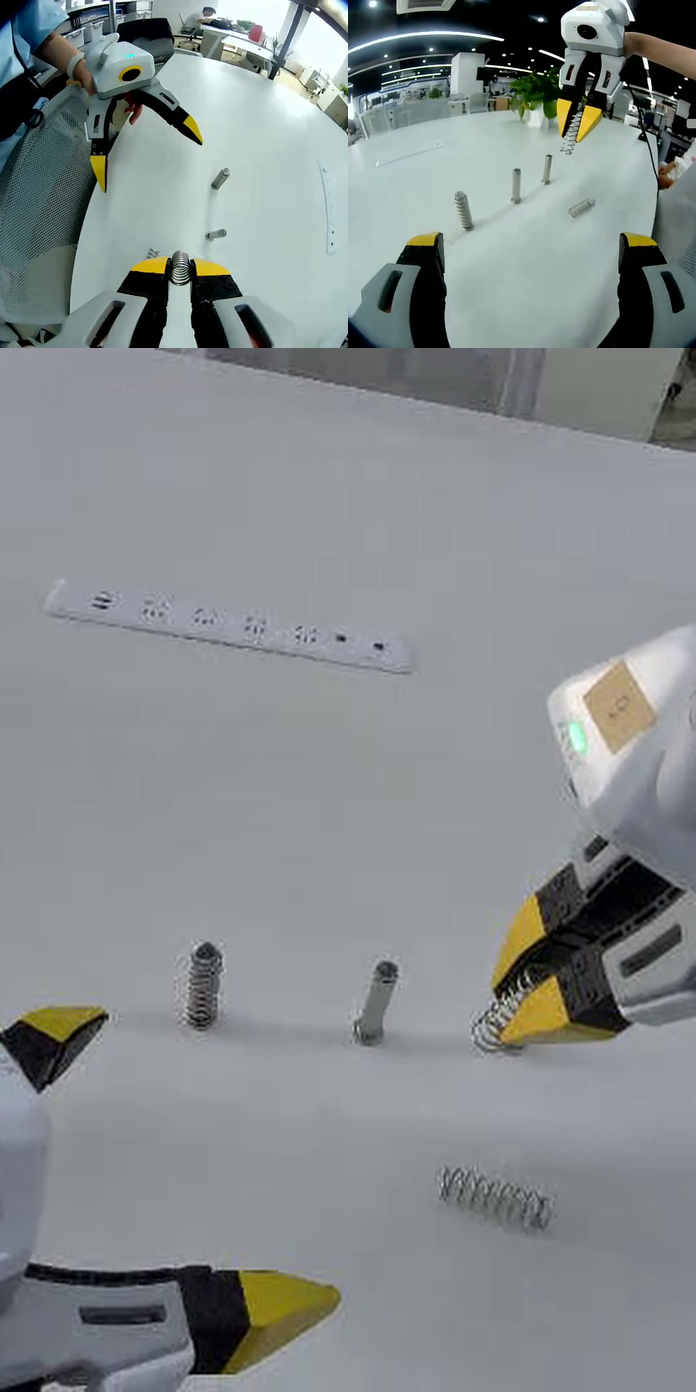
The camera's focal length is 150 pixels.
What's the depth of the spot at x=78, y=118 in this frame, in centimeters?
23.6 cm.

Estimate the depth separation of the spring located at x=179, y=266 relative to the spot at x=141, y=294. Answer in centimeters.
Depth difference is 3.7 cm.

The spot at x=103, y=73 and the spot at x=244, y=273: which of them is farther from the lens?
The farther one is the spot at x=244, y=273.

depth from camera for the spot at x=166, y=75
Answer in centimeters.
44.2 cm from the camera.

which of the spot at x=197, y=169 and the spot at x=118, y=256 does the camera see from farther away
The spot at x=197, y=169 is deeper.

